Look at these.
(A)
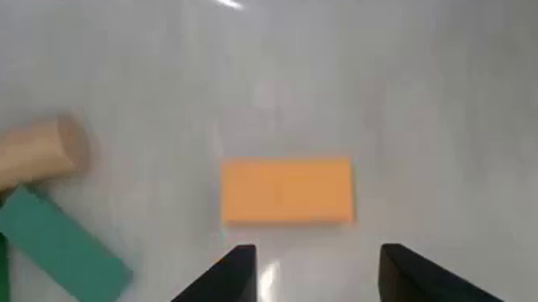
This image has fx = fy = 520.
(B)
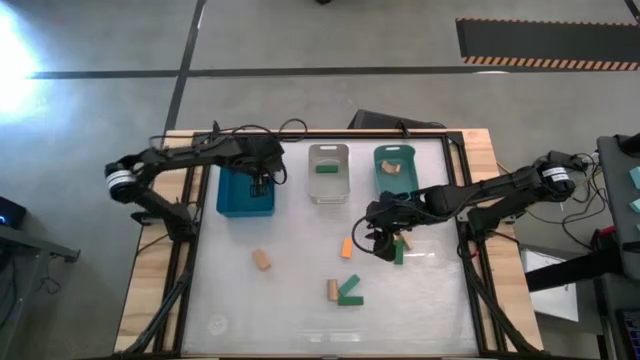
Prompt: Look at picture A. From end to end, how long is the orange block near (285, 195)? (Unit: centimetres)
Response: 6.1 centimetres

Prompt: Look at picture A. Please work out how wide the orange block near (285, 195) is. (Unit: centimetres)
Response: 3.0 centimetres

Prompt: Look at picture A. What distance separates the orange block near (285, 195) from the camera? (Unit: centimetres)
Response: 23.5 centimetres

